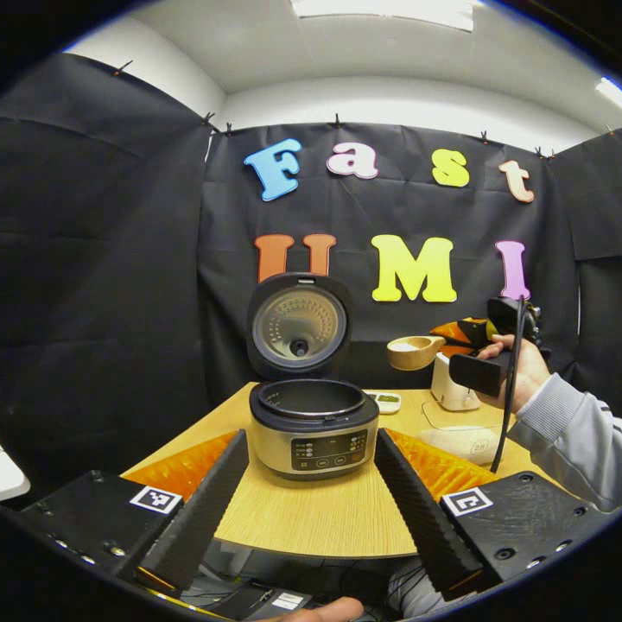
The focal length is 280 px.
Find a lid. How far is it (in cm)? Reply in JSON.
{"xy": [300, 329], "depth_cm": 58.3}
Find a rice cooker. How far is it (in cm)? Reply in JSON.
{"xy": [330, 403], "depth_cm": 53.9}
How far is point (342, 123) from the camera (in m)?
1.006
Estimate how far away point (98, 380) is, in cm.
63.5
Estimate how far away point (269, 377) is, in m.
0.569
